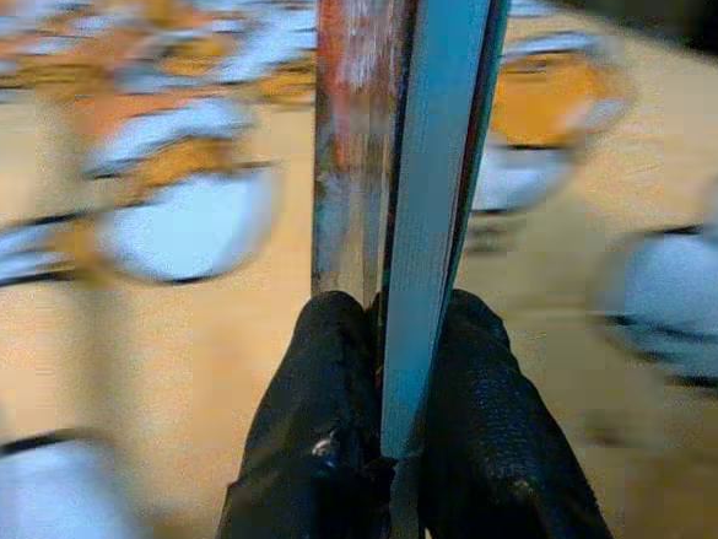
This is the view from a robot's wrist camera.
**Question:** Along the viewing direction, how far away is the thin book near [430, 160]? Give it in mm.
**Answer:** The estimated depth of the thin book near [430, 160] from the camera is 61 mm.

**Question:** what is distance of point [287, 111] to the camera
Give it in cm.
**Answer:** Point [287, 111] is at a depth of 44.8 cm.

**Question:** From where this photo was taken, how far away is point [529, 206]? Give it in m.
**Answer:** From the lens, point [529, 206] is about 0.321 m away.

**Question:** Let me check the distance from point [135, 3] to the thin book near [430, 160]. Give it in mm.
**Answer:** The real-world distance between point [135, 3] and the thin book near [430, 160] is approximately 979 mm.

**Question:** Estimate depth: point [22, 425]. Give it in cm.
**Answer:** From where the picture was taken, point [22, 425] is about 23.4 cm away.

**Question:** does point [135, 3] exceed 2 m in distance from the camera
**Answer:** no

